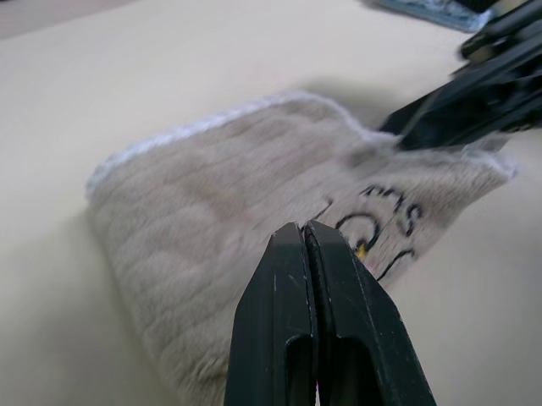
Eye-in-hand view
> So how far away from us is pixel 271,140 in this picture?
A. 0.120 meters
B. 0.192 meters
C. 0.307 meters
B. 0.192 meters
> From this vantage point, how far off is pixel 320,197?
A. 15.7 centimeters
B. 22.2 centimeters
A. 15.7 centimeters
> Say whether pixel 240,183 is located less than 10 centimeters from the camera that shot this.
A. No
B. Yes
A. No
